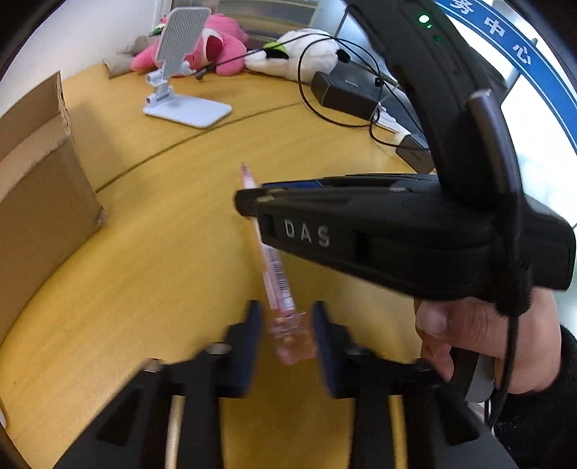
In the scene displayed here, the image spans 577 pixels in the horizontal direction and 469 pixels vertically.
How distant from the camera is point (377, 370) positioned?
0.06m

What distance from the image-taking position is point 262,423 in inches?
3.87

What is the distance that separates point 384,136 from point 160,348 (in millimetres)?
432

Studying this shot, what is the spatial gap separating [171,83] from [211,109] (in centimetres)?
15.6

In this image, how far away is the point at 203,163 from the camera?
182 mm

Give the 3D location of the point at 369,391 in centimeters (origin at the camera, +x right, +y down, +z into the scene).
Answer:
(2.6, 4.5, 5.5)

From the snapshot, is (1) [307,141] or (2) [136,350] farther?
(1) [307,141]

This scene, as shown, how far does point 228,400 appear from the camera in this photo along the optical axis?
0.10m

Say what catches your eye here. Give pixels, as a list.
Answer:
- clear pink pen [276, 267]

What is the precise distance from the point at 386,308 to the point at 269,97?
0.33m

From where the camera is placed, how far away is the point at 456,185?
4.5 cm

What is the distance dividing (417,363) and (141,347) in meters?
0.14

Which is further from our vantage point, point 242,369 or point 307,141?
point 307,141

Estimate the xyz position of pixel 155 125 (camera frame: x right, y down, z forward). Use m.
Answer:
(-0.152, -0.144, 0.197)

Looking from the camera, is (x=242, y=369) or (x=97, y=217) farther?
(x=97, y=217)

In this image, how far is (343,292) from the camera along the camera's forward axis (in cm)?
15.6

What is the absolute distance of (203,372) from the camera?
2.50 inches

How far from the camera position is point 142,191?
151 mm
